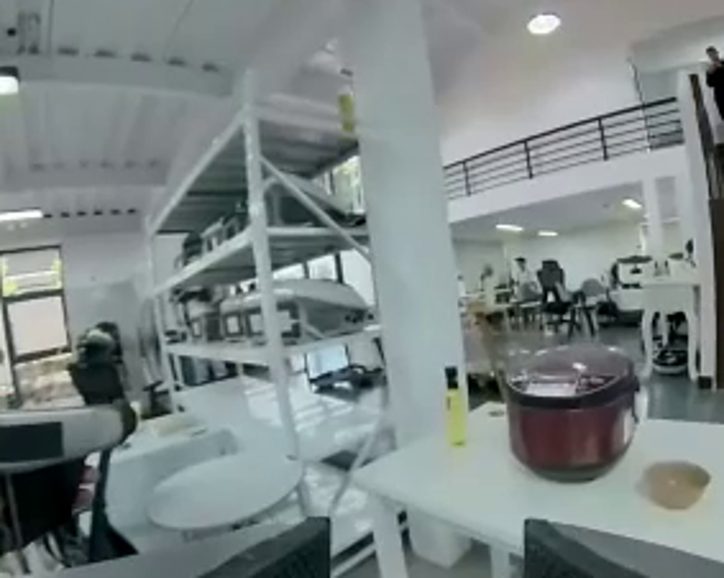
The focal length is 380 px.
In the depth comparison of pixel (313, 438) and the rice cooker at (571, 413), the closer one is the rice cooker at (571, 413).
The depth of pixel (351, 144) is 5.7 feet.
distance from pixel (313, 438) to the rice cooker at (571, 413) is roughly 3.9 feet
